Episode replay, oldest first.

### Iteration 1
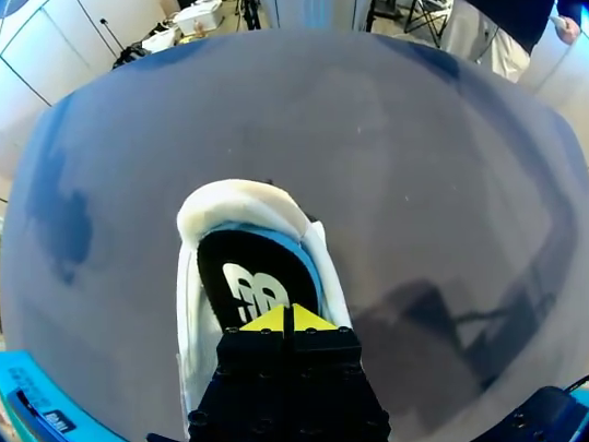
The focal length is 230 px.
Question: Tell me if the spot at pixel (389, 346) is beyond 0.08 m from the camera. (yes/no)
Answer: yes

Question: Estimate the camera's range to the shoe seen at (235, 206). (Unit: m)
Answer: Roughly 0.082 m.

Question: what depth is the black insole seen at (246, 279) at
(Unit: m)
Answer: That's 0.099 m.

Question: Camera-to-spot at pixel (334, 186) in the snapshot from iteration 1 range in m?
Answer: The camera is 0.206 m from the spot at pixel (334, 186) in the snapshot from iteration 1.


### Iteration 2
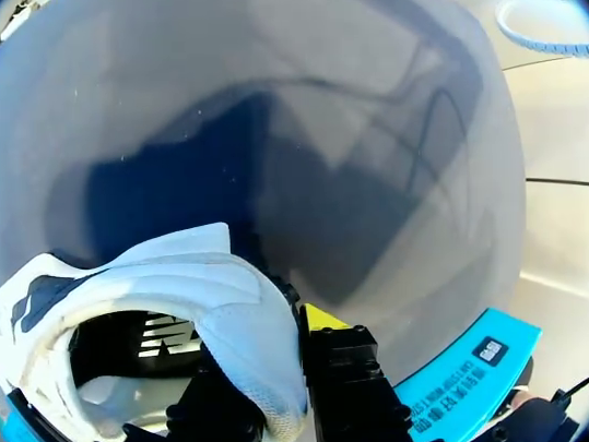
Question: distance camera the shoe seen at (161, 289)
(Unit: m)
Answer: Somewhere near 0.083 m.


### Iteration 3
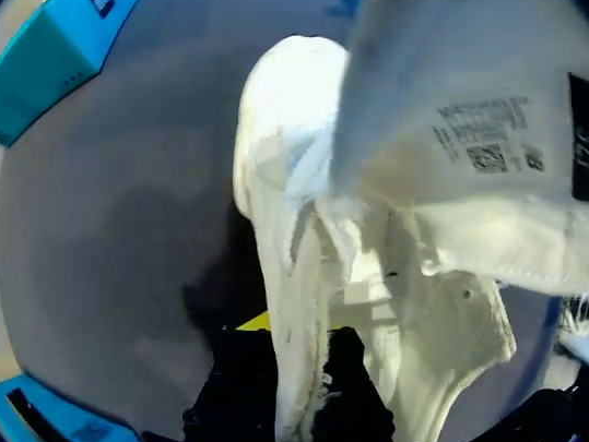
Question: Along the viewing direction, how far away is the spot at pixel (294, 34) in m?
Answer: Around 0.176 m.

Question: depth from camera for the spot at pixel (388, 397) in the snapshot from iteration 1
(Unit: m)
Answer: It's 0.153 m away.

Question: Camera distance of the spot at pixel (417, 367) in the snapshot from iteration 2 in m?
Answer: Roughly 0.254 m from the viewpoint.

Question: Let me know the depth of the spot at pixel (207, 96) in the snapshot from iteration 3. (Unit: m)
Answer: 0.162 m or so.

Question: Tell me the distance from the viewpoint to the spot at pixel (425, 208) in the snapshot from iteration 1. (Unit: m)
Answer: Its depth is about 0.196 m.

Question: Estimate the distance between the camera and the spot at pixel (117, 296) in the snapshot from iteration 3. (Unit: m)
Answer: About 0.139 m from the camera.

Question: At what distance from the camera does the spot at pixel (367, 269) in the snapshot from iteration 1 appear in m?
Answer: Depth: 0.186 m.

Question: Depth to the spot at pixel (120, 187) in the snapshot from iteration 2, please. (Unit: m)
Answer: Roughly 0.127 m.

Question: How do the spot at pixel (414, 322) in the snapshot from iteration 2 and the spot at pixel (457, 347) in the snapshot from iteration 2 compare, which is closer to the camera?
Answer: The spot at pixel (414, 322) in the snapshot from iteration 2, it seems.

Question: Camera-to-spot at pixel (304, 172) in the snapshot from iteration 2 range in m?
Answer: Close to 0.166 m.

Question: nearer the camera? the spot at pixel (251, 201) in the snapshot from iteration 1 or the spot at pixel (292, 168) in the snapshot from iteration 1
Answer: The spot at pixel (251, 201) in the snapshot from iteration 1.

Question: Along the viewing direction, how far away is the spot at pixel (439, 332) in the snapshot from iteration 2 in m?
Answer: It's 0.256 m away.

